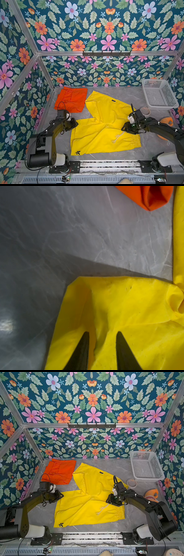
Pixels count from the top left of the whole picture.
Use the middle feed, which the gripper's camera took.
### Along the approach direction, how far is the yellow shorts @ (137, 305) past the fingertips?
45 mm

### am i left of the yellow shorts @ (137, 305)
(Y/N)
Y

